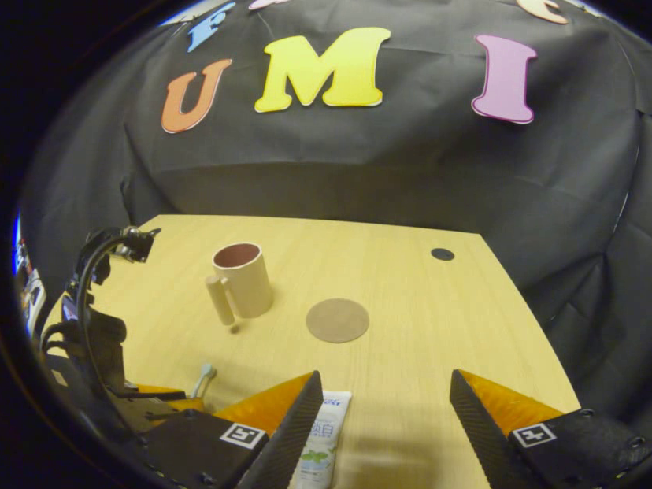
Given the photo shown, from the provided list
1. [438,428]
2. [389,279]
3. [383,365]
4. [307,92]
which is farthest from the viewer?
[307,92]

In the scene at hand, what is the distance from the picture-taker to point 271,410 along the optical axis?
93 millimetres

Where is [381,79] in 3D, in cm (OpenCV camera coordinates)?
(9.8, -45.5, 48.5)

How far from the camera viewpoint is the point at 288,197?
68.2 cm

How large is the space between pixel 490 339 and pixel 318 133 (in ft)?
2.024

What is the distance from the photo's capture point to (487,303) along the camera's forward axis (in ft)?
1.164

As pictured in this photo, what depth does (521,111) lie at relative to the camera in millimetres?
393

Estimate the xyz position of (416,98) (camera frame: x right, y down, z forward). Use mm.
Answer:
(183, -399, 480)

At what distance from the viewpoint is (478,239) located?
58.2 centimetres

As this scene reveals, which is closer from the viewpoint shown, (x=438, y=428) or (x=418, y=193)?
(x=438, y=428)

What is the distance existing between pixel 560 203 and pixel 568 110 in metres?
0.310

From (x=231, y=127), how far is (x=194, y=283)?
48.9 cm

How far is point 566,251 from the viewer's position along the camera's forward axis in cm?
49.1

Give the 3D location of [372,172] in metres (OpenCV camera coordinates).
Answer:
(0.106, -0.202, 0.598)

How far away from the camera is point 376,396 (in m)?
0.229

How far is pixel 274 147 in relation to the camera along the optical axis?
62.6cm

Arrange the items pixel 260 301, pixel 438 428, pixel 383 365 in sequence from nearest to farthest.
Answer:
1. pixel 438 428
2. pixel 383 365
3. pixel 260 301

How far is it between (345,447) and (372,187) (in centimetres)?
59.7

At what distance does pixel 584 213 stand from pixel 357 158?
0.656m

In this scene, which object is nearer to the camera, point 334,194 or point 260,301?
point 260,301

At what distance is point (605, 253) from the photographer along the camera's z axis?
390mm

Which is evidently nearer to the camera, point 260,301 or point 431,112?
point 260,301

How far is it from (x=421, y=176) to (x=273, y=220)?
1.350ft
